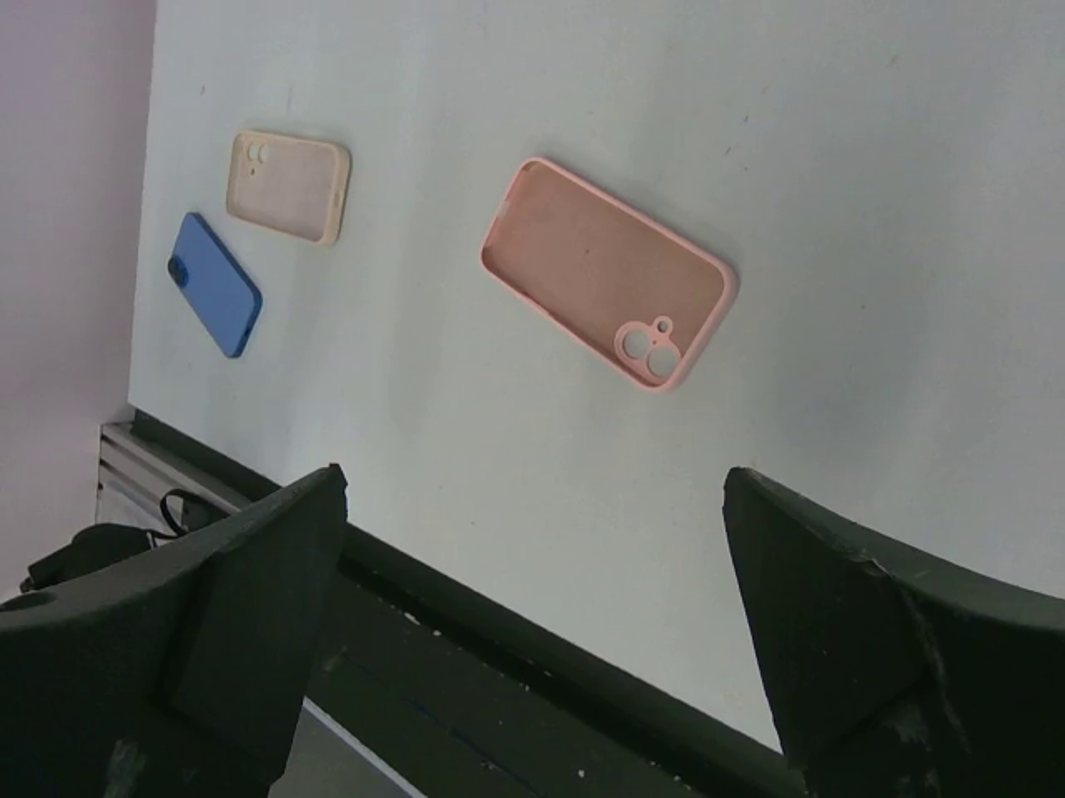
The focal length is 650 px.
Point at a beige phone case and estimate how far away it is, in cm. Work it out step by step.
Pixel: (287, 182)
Endpoints: (278, 230), (294, 138)
Size in pixels = √((294 − 278)² + (230 − 138)²) = 93 px
Physical size ≈ 7.3 cm
Distance = focal length × physical size ÷ size in pixels = 650 × 7.3 ÷ 93 = 51.0 cm
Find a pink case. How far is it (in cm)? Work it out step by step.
Pixel: (619, 281)
Endpoints: (568, 331), (638, 213)
Size in pixels = √((638 − 568)² + (331 − 213)²) = 137 px
Physical size ≈ 7.4 cm
Distance = focal length × physical size ÷ size in pixels = 650 × 7.4 ÷ 137 = 35.1 cm
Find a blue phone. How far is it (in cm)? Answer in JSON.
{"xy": [212, 281], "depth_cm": 58.7}
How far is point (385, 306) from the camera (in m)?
0.462
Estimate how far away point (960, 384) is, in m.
0.264
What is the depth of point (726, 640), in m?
0.327
